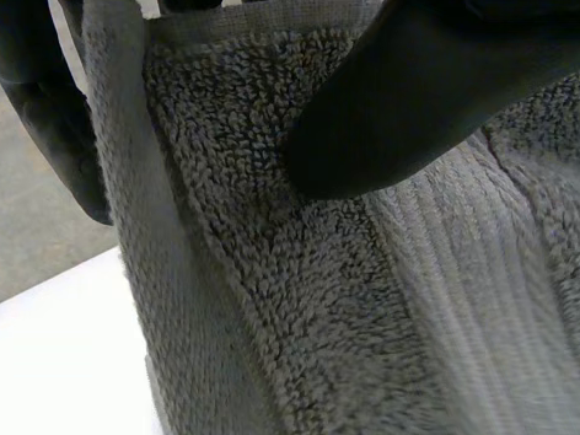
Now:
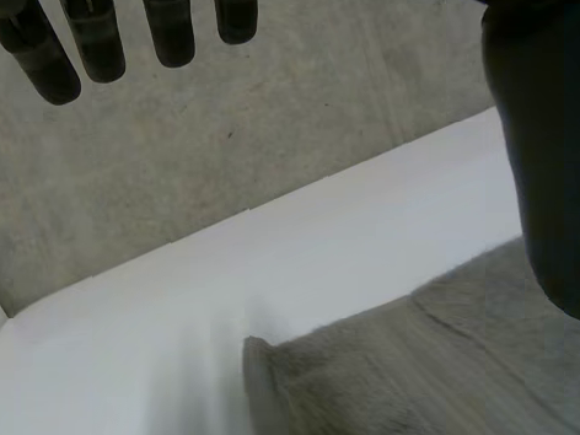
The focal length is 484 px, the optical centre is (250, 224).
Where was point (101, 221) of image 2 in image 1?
[5, 249]
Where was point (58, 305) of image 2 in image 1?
out of view
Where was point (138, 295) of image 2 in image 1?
[48, 314]
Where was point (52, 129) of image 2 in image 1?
out of view
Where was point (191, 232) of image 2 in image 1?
[96, 254]
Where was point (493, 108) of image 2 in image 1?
hidden
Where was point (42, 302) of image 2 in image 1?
out of view
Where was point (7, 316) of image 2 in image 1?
out of view
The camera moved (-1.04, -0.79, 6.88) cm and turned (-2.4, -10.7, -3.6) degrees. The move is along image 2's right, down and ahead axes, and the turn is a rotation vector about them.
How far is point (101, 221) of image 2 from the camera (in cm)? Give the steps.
In image 1: (5, 249)
Lens distortion: small
With the camera's turn undone = (5, 249) rotated by (2.4, 10.7, 3.6) degrees = (110, 216)
Shift in x = 110 - 101 = 9 px, too small to triangulate
Depth by eye ~ 62.2 cm
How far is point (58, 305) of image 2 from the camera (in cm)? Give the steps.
In image 1: out of view, so can't triangulate
Depth by eye ~ 57.3 cm
